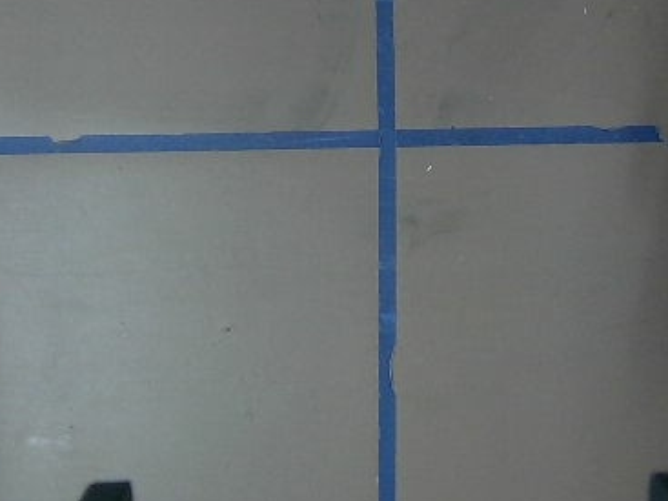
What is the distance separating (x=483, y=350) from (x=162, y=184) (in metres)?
0.209

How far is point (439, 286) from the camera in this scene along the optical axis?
0.490 meters

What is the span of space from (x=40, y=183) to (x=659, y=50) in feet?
1.174

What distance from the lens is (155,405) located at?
1.658ft

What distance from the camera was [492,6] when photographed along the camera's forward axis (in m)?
0.459

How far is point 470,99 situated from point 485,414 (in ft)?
0.608

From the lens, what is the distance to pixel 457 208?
0.481 metres

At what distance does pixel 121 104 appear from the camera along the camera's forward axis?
0.470 metres

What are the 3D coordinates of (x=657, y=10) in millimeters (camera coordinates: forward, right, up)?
(459, 180, 133)

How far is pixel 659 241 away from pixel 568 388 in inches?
3.97

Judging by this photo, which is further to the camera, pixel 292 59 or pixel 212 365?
pixel 212 365

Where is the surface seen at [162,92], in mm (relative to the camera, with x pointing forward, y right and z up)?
(469, -96, 89)

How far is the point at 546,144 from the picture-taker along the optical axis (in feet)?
1.555

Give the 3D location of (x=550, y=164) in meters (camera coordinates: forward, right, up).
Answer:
(0.476, 0.123, 0.049)

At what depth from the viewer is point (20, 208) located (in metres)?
0.482

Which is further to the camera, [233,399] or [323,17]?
[233,399]

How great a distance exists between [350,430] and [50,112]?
9.99 inches

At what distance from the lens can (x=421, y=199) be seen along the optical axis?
0.480 meters

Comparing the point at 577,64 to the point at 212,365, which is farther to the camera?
the point at 212,365

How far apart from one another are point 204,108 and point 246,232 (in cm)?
7.5

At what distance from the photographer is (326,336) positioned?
49.6 cm
